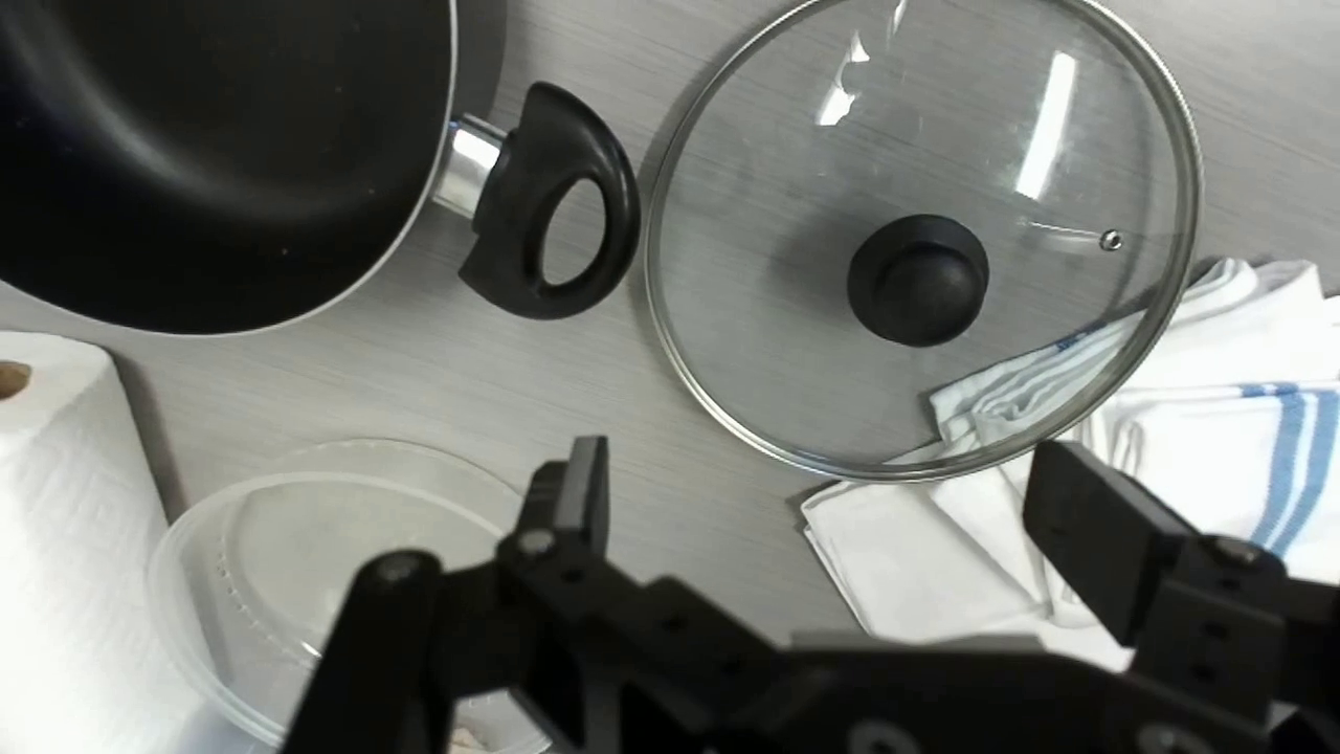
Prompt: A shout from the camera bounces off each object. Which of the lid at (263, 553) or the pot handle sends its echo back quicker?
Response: the pot handle

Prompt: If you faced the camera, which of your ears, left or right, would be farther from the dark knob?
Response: right

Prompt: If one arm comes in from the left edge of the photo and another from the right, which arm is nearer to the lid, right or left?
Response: left

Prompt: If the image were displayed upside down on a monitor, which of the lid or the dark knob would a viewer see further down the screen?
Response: the dark knob

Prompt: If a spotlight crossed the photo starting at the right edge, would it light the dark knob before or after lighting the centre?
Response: before

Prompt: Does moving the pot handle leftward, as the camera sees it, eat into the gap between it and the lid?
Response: yes

